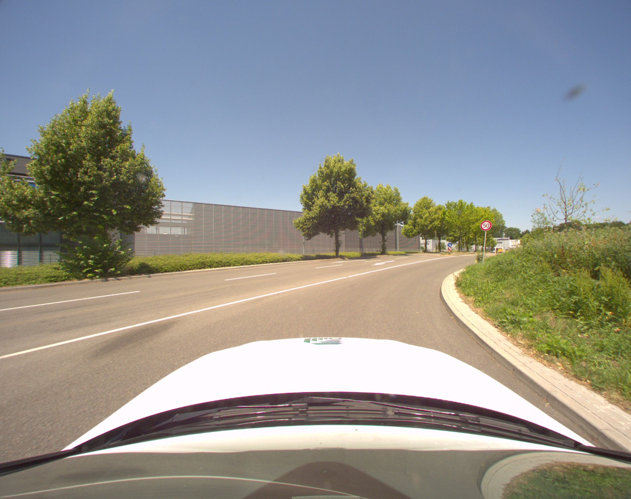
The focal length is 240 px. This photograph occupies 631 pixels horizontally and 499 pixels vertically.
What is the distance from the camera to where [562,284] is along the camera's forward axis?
187 inches

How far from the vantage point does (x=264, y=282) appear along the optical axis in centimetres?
963

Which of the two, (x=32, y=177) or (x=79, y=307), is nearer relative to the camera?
(x=79, y=307)

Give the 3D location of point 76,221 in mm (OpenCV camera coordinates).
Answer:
(-10913, -1198, 10599)

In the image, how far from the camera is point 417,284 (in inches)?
360

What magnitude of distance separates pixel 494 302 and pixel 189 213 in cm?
3350

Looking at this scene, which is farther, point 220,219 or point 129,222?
point 220,219

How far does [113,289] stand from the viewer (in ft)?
27.6

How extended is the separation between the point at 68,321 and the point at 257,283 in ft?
17.7

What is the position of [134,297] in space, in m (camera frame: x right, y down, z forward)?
(-5.54, 1.45, 7.05)

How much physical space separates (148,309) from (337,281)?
248 inches

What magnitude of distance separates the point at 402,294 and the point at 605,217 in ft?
31.4

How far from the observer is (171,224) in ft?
97.8

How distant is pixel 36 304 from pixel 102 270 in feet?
13.4

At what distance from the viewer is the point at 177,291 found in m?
8.07

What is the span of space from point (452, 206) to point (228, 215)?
3432 centimetres

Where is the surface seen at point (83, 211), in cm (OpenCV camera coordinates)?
(-999, -153, 996)

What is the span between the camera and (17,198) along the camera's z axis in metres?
8.79

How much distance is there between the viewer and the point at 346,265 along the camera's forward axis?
55.3ft

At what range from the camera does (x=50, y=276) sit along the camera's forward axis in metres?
12.2

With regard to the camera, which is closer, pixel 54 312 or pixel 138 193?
pixel 54 312

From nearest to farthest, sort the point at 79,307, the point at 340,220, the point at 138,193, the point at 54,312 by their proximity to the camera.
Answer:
the point at 54,312, the point at 79,307, the point at 138,193, the point at 340,220

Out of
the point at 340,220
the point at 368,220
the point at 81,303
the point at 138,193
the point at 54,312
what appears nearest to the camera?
the point at 54,312
